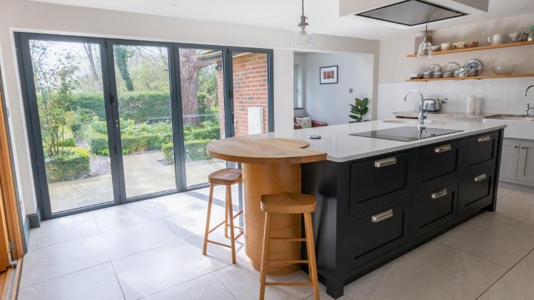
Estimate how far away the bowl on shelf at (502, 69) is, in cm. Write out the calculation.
Edge pixels: (491, 69), (515, 69)
Physical size ≈ 33.8 cm
Apparent size = 515 - 491 = 24 px
Focal length ≈ 300 px
Distance from the camera = focal length · physical size / apparent size = 300 · 33.8 / 24 = 422.5 cm
